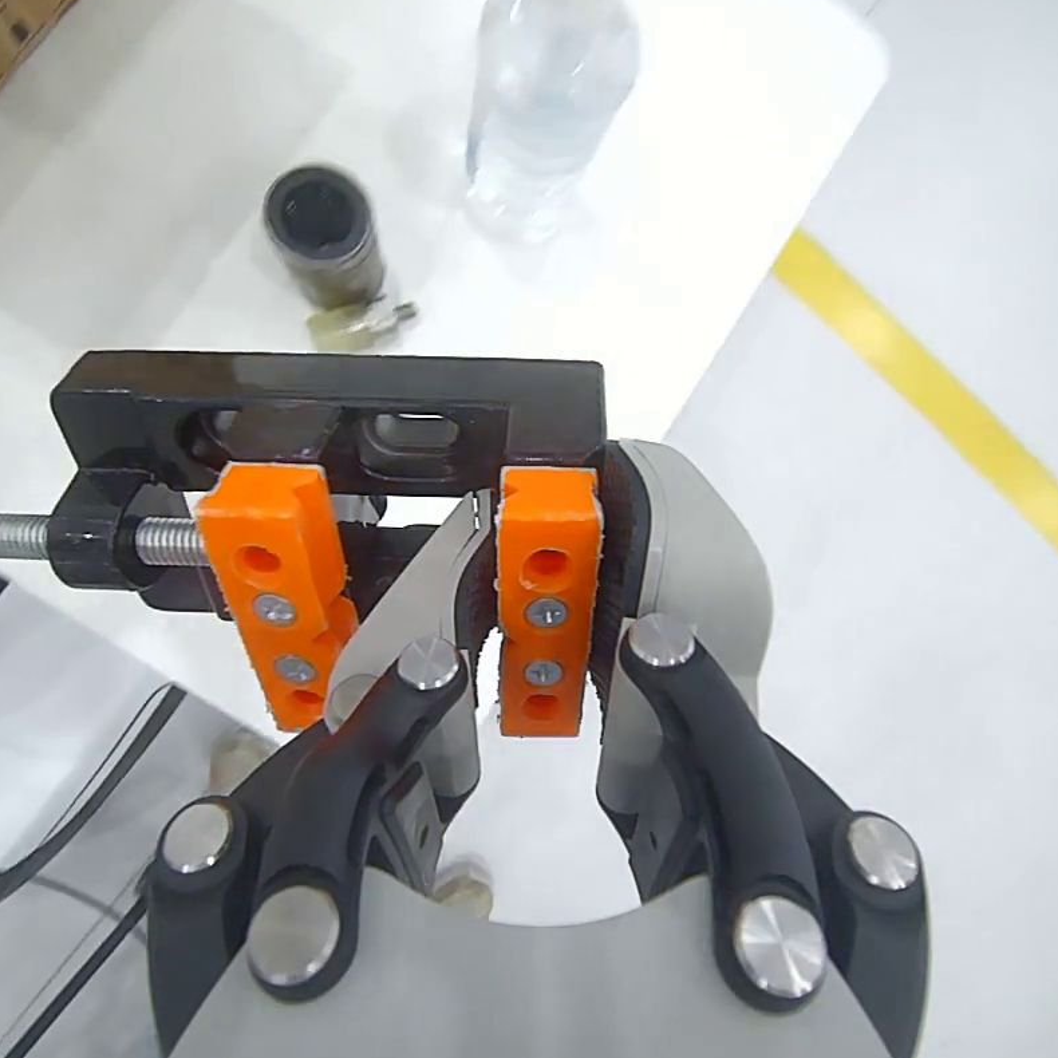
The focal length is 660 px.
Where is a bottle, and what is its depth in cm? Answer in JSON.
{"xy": [556, 46], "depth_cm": 24.6}
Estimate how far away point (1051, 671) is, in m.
1.13
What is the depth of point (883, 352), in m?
1.11
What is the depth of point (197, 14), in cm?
37.8
